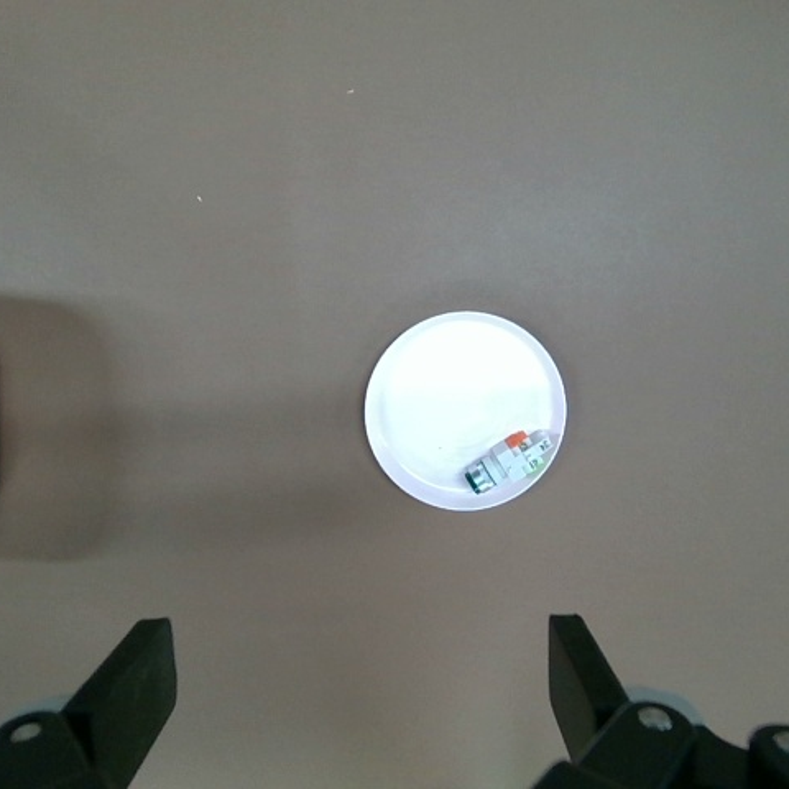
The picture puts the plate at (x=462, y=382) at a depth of 593 mm.
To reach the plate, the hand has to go right.
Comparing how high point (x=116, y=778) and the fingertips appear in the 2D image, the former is lower.
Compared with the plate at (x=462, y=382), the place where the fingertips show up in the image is lower.
